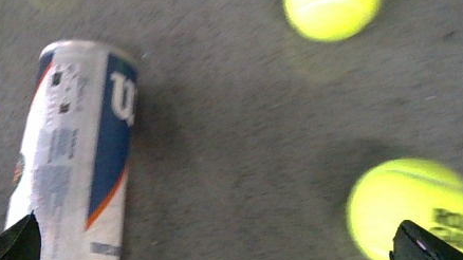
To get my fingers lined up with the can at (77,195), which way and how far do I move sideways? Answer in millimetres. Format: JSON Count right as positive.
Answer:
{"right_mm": -69}
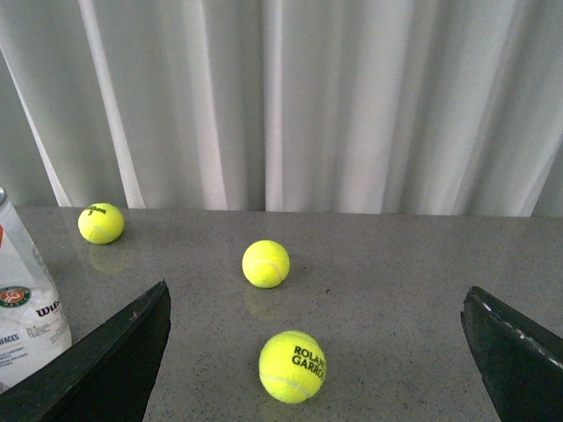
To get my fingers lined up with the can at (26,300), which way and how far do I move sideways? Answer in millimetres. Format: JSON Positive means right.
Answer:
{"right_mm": -250}
